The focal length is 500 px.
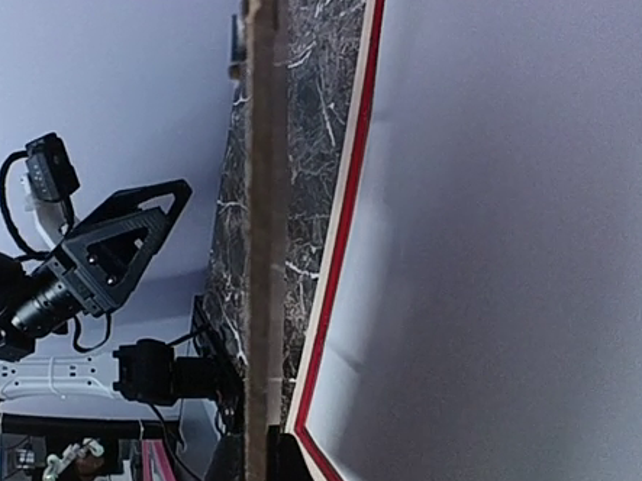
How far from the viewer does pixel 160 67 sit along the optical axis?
0.740m

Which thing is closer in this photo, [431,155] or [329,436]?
[431,155]

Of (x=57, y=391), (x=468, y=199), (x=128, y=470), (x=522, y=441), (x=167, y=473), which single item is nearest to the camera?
(x=522, y=441)

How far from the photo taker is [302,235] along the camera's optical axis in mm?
505

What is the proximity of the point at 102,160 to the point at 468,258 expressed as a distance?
644 mm

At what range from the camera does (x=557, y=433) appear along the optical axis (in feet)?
0.727

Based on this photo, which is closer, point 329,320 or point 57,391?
point 329,320

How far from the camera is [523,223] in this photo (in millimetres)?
257

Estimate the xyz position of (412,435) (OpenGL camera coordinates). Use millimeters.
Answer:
(65, -134, -323)

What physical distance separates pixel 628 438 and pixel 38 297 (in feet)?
1.430

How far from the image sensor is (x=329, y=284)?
0.433 m

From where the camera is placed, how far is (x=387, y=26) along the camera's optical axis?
1.234 feet

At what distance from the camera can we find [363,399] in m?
0.383

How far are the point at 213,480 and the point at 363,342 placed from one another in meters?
0.322

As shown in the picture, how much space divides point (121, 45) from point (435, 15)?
574mm

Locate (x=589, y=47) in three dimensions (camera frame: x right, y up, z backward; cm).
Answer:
(14.0, 9.4, -21.6)

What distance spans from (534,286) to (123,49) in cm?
70.8

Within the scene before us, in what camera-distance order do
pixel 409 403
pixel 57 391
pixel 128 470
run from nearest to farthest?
pixel 409 403 → pixel 57 391 → pixel 128 470

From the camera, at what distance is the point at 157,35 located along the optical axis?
724mm

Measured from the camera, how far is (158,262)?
0.825 m

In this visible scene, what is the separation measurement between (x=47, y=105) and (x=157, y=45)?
20.5 centimetres

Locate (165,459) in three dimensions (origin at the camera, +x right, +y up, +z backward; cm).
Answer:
(-31.4, -47.2, -94.9)

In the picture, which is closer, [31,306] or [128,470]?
[31,306]
